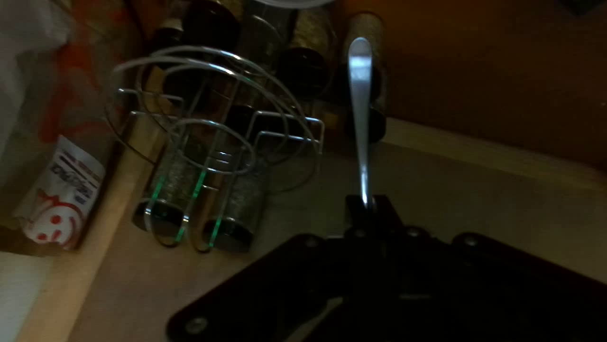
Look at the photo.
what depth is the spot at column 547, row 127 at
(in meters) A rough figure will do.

0.44

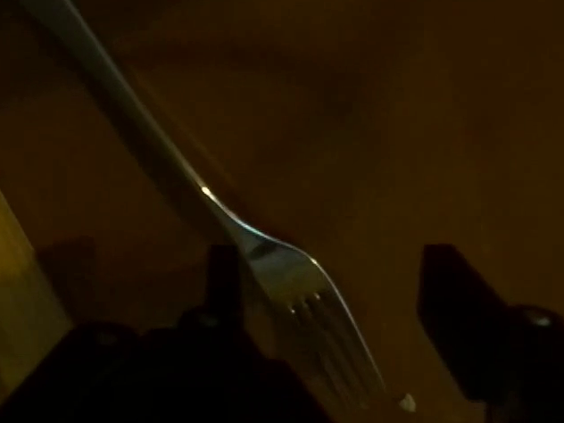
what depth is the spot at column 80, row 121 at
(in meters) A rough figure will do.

0.21

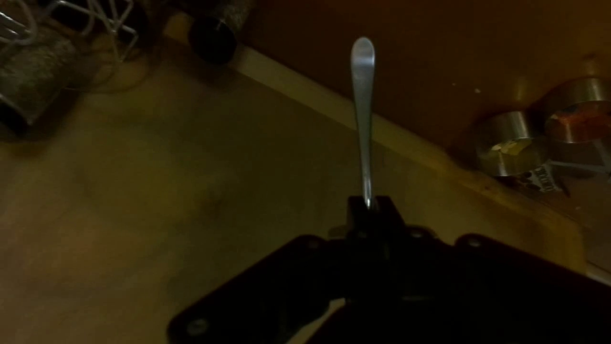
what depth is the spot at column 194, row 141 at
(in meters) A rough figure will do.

0.36

